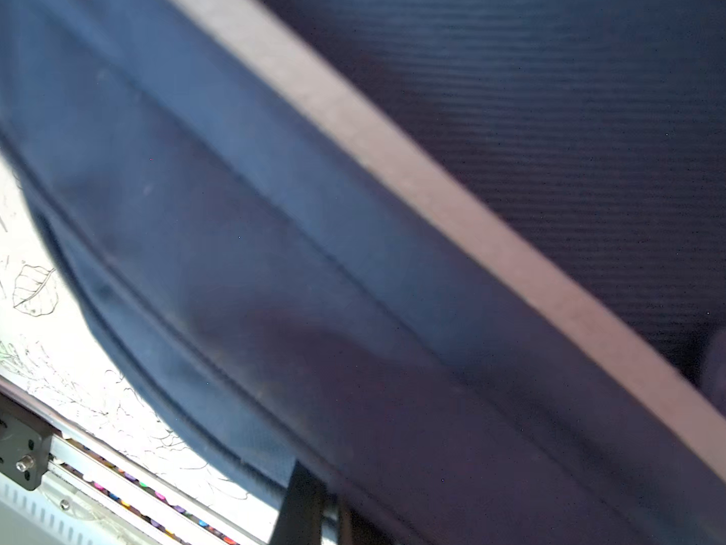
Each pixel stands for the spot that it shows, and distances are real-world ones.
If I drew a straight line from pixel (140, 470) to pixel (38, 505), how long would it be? About 0.136 m.
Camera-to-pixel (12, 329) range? About 0.260 m.
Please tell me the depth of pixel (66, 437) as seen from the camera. About 0.281 m.
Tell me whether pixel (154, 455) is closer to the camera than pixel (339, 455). No.
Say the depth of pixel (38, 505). About 0.302 m.
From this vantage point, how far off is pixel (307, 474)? About 0.078 m.
